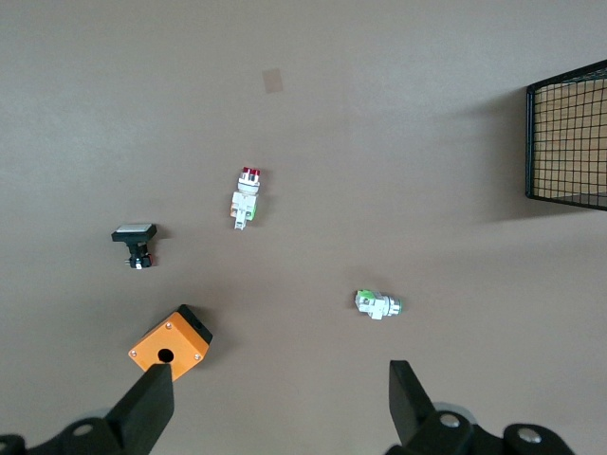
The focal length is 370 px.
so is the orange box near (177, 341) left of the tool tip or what yep
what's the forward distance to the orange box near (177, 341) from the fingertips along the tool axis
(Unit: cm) The orange box near (177, 341) is 31.5 cm ahead.
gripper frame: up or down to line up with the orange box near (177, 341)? You'd move down.
